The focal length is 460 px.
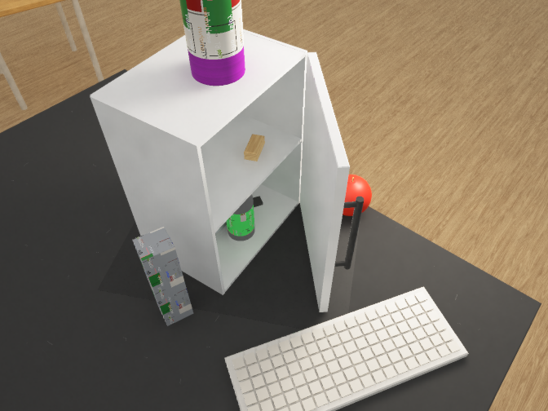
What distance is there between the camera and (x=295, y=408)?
65.8cm

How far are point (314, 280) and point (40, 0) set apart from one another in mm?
1861

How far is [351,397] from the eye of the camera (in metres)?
0.670

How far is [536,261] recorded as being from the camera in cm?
161.5

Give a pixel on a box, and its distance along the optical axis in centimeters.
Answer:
(164,275), 67.0 centimeters

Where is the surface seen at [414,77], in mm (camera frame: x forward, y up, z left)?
(2396, 673, -737)

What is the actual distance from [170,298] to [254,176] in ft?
0.760

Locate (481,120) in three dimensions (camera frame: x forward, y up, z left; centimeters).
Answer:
(215.2, 40.3, -98.1)

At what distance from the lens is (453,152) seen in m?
2.004

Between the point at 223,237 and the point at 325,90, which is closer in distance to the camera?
the point at 325,90

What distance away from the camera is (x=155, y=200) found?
2.325ft

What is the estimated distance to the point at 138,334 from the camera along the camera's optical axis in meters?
0.756

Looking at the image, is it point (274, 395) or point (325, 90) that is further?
point (274, 395)

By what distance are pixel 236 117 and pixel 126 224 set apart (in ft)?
0.983

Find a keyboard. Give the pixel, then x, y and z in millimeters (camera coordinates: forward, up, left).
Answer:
(346, 357), at (707, -234, -111)

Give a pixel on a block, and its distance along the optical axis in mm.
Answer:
(254, 148), 770 mm

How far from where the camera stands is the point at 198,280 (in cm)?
82.2

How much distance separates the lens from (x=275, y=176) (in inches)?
36.50

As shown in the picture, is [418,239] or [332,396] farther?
[418,239]

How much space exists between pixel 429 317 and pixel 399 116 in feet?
5.209
